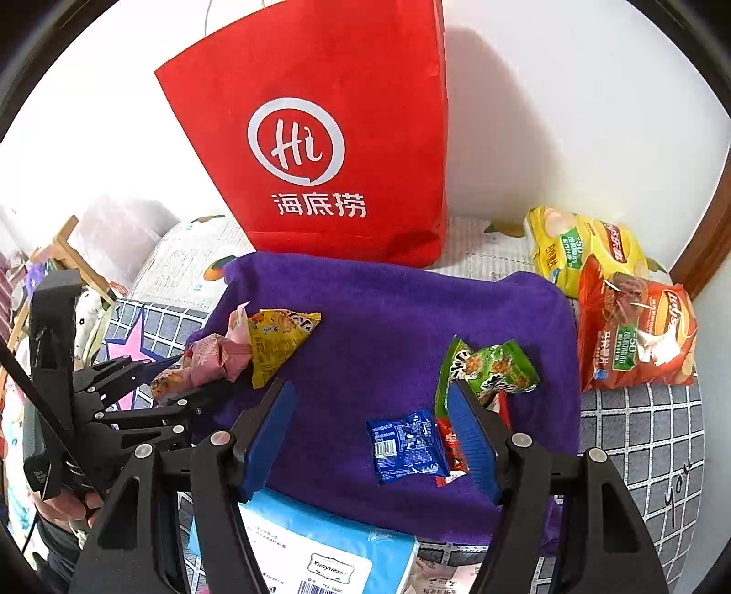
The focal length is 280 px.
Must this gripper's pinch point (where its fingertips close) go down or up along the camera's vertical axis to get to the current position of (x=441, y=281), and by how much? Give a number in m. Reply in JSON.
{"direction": "up", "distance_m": 0.063}

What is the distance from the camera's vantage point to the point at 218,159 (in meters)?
0.21

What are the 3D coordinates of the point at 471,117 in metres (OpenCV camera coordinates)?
(0.108, -0.206, 0.234)

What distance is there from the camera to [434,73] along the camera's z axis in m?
0.12

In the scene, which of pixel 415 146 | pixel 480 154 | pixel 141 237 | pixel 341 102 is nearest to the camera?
pixel 341 102

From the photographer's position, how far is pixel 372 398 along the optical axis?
226 millimetres

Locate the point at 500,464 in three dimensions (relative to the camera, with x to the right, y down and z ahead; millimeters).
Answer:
(36, 43, 64)

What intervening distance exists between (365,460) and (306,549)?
8.9cm

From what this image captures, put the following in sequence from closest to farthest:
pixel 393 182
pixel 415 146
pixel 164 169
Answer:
pixel 415 146
pixel 393 182
pixel 164 169

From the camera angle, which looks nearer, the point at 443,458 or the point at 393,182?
the point at 443,458

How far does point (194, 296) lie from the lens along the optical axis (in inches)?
12.92

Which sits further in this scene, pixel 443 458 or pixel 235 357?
pixel 235 357

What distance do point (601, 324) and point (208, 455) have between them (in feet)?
0.89

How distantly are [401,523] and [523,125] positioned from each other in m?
0.38

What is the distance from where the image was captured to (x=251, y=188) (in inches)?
9.31

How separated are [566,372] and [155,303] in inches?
19.80

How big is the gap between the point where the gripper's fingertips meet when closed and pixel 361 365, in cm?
11.5

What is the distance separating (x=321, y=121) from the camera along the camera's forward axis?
0.16 m

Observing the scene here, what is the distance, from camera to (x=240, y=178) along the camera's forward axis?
225 mm

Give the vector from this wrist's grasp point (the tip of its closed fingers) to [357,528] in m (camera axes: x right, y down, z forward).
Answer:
(-0.009, 0.093, 0.002)

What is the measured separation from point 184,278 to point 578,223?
20.26 inches

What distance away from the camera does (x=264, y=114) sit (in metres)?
0.16

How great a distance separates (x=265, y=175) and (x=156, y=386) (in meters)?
0.20

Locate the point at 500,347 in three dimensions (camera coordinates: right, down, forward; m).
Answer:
(0.085, 0.024, 0.169)

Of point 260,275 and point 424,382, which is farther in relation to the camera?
point 260,275

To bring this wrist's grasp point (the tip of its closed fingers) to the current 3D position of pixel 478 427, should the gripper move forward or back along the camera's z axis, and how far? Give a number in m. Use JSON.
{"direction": "back", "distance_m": 0.048}

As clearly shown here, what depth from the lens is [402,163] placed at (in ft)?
0.61
